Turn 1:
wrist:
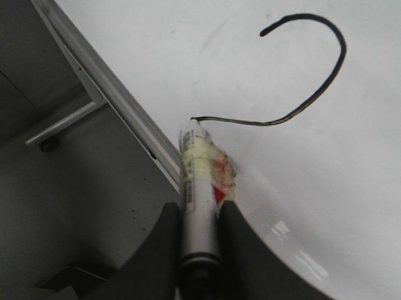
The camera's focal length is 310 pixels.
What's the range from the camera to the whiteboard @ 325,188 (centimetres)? 16.6
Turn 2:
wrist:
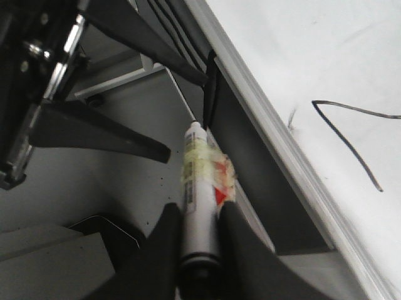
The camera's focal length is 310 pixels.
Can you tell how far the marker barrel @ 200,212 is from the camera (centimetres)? 10.8
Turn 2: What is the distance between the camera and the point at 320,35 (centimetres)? 23.8
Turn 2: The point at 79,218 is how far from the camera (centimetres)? 111.0
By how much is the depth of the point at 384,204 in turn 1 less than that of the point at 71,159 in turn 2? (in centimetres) 104.3
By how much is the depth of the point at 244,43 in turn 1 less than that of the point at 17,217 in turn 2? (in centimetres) 91.9
